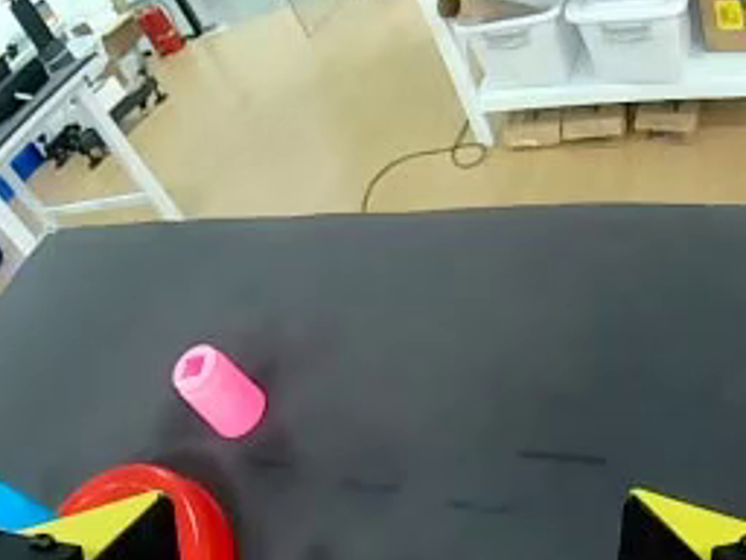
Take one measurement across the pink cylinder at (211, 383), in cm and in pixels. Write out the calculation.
Real span ≈ 6.1 cm
Endpoints: (183, 355), (251, 423)
Apparent span = √((251 − 183)² + (423 − 355)²) = 96 px
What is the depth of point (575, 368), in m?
0.329
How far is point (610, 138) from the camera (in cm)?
156.9
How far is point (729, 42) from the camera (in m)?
1.311
